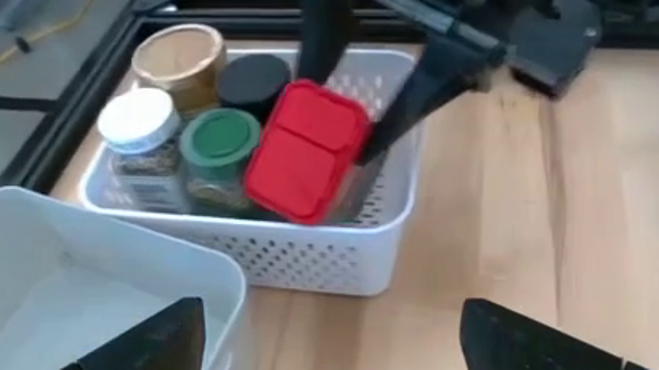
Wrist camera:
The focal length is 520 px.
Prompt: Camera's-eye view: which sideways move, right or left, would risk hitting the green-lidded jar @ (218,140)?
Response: Left

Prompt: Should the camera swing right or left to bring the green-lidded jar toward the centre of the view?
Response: Left

